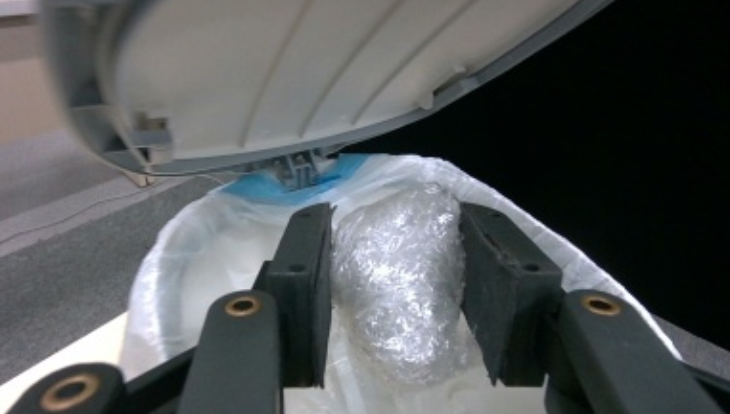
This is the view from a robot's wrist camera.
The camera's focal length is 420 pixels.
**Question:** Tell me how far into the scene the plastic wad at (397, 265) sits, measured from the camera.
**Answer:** 94mm

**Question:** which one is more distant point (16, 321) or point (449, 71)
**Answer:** point (16, 321)

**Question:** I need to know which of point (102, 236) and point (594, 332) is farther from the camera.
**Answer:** point (102, 236)

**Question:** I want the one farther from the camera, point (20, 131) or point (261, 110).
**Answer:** point (20, 131)

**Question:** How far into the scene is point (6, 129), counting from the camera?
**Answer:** 1216mm

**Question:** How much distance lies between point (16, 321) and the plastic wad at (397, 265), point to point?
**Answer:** 1436mm

